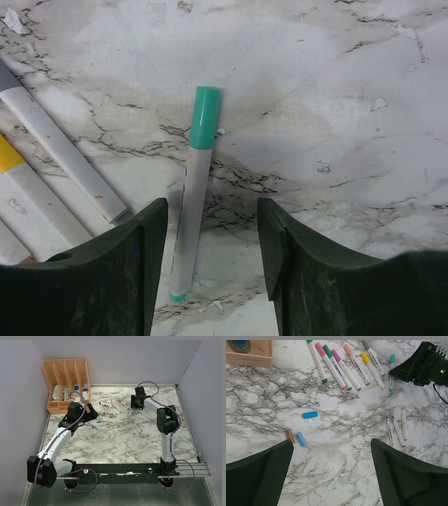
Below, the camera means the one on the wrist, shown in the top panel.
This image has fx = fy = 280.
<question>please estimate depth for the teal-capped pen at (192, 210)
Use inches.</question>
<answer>Approximately 5.9 in</answer>
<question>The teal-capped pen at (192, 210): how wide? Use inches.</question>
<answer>Approximately 0.5 in</answer>
